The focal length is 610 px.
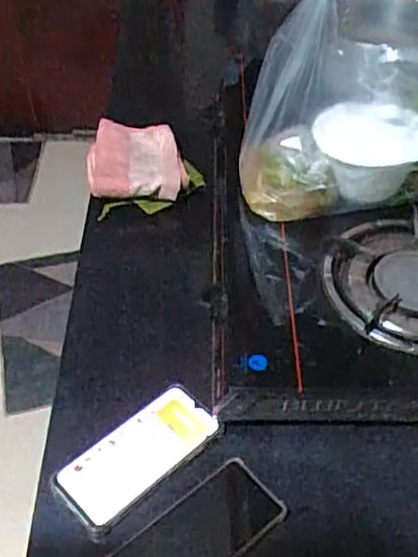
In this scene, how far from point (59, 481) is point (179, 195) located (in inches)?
18.59

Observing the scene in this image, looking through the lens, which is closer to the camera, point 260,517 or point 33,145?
point 260,517

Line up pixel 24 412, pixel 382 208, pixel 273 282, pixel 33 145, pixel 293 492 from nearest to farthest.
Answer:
pixel 293 492
pixel 382 208
pixel 273 282
pixel 24 412
pixel 33 145

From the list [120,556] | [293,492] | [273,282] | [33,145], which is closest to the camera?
[120,556]

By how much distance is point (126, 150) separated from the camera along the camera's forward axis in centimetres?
96.7

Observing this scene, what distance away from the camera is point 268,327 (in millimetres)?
943

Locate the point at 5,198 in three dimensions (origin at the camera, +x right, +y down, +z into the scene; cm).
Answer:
(-76.1, -29.7, 234.5)

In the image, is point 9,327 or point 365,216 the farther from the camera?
point 9,327

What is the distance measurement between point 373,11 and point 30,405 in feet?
3.969

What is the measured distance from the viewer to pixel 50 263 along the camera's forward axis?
2027mm

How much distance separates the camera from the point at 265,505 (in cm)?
56.9

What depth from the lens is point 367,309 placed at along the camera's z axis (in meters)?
0.651

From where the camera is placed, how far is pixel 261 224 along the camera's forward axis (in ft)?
2.553

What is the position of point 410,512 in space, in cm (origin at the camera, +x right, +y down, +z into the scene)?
(19.6, 22.7, 57.8)

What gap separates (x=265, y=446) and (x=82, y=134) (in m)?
2.120

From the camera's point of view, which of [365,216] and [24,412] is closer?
[365,216]

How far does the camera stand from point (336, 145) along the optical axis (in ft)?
2.485

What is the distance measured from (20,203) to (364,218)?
178.4 centimetres

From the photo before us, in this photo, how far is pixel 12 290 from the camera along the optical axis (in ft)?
6.041

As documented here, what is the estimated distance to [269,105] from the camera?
705 millimetres

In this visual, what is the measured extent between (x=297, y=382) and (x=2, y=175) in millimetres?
2049

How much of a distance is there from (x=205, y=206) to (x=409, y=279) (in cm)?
33.9

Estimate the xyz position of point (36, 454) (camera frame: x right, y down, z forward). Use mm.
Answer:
(-450, 459, 1591)
